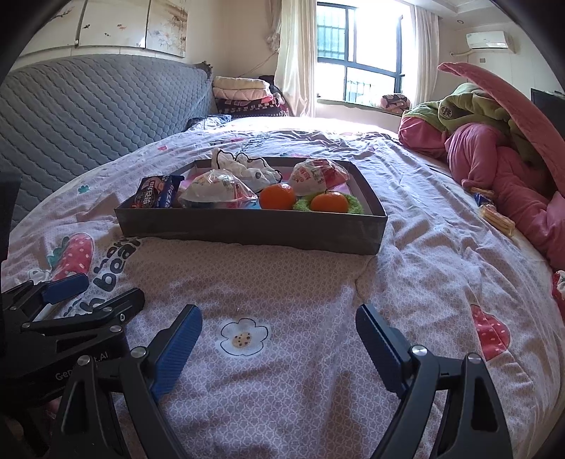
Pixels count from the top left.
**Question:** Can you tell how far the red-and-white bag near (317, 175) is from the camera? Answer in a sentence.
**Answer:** The red-and-white bag near (317, 175) lies at roughly 0.241 meters from the camera.

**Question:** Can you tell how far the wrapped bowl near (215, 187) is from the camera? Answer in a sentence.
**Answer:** The wrapped bowl near (215, 187) lies at roughly 0.189 meters from the camera.

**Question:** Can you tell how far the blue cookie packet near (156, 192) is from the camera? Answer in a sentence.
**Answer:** The blue cookie packet near (156, 192) lies at roughly 0.223 meters from the camera.

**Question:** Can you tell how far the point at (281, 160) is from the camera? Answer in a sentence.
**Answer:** The point at (281, 160) lies at roughly 0.370 meters from the camera.

